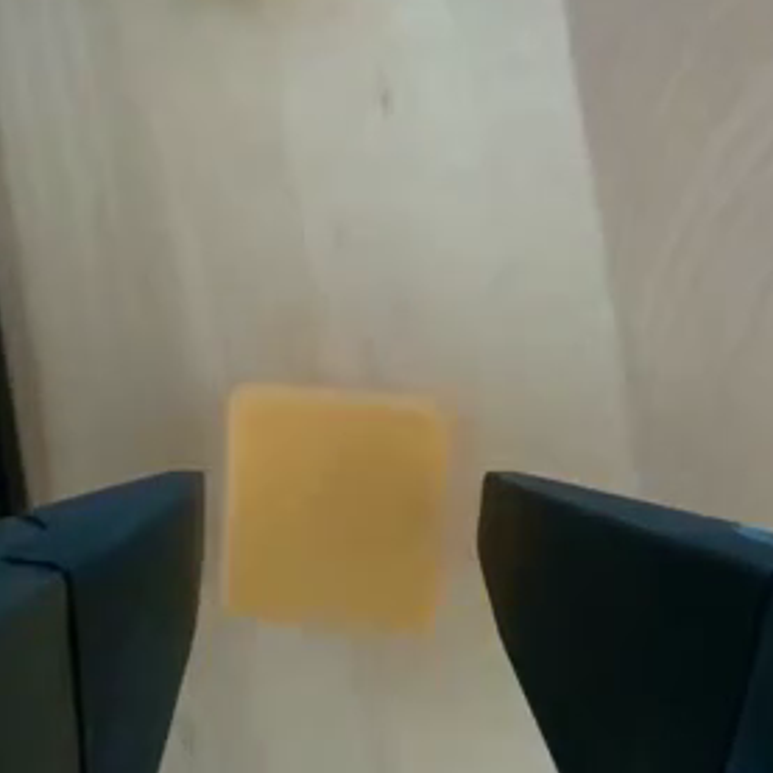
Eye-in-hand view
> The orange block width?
3.1cm
